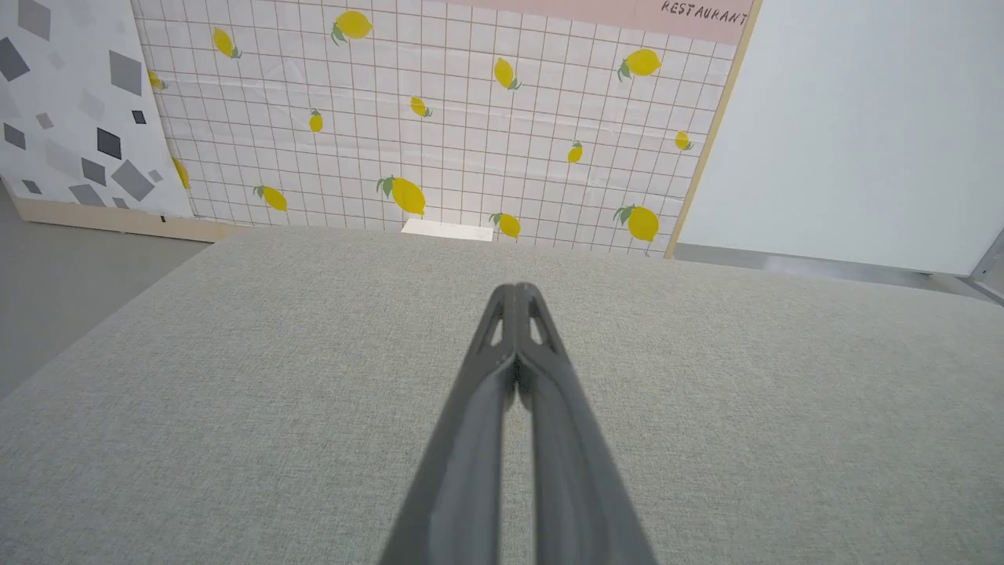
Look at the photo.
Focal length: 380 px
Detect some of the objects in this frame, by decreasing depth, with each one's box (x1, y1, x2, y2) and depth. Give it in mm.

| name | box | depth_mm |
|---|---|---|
| white board | [402, 218, 493, 242] | 958 |
| white board | [680, 0, 1004, 275] | 958 |
| lemon print backdrop | [133, 0, 751, 258] | 850 |

